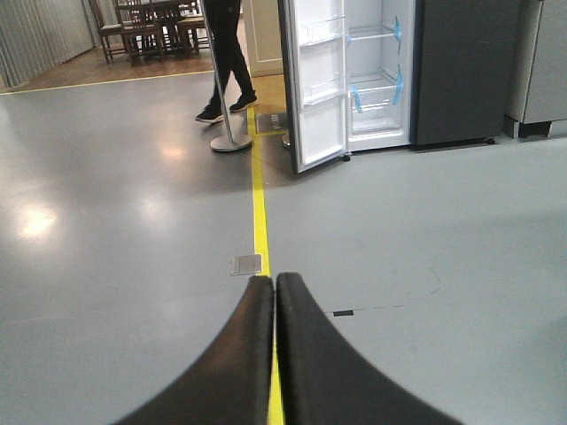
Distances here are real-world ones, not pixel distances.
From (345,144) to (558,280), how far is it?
3.955ft

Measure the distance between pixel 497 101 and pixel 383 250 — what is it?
1220 mm

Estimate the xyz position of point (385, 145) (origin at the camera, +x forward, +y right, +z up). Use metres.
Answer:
(2.444, 0.630, 0.274)

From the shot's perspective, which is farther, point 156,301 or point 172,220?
point 172,220

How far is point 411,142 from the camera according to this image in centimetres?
242.1

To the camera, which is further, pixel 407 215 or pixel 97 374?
pixel 407 215

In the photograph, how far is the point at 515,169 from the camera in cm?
207.2

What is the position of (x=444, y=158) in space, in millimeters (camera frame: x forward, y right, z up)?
(2261, 882, 184)

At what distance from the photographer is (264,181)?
227.1 centimetres

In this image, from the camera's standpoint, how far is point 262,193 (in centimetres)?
215.6

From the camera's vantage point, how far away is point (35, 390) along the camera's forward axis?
123.0 centimetres

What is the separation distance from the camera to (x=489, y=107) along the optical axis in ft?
7.54

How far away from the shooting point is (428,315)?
4.299 ft

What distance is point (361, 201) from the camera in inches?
77.46

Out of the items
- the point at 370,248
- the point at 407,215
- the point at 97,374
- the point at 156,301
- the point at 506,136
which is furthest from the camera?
the point at 506,136

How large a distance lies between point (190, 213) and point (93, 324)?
0.72m

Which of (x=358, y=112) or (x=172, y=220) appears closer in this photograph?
(x=172, y=220)

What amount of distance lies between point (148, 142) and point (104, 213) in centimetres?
100.0

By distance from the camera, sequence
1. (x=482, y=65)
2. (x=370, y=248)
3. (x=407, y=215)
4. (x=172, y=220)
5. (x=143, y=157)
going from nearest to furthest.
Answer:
(x=370, y=248) < (x=407, y=215) < (x=172, y=220) < (x=482, y=65) < (x=143, y=157)

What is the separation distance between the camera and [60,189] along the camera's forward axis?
250.7 cm

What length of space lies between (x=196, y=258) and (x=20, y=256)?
804 mm

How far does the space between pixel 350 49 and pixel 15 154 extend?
8.026 feet

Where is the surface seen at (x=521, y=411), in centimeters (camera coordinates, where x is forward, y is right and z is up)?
(101.2, 57.2, -49.9)
